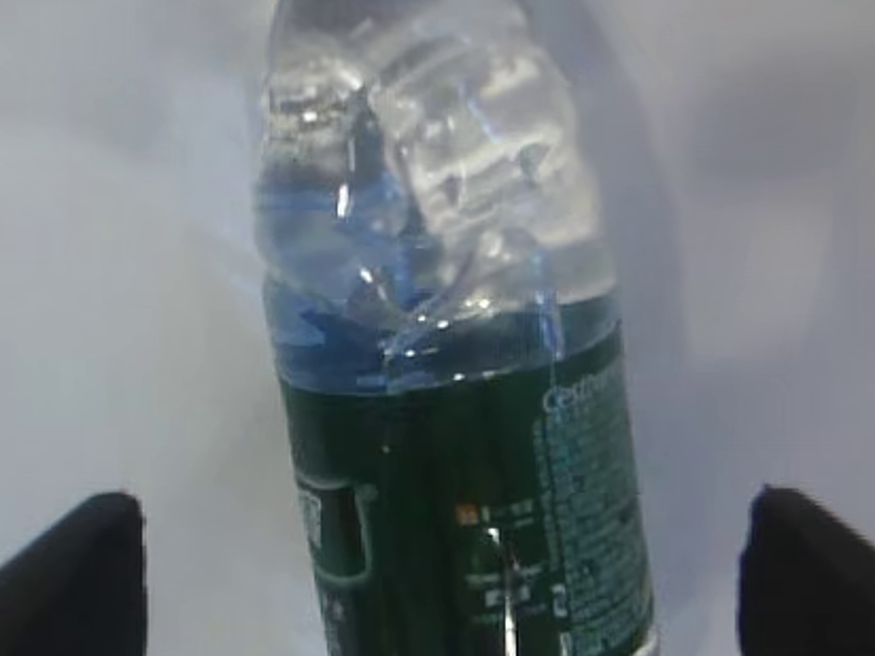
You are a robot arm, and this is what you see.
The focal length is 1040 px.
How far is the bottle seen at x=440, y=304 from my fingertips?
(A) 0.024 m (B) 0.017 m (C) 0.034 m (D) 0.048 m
D
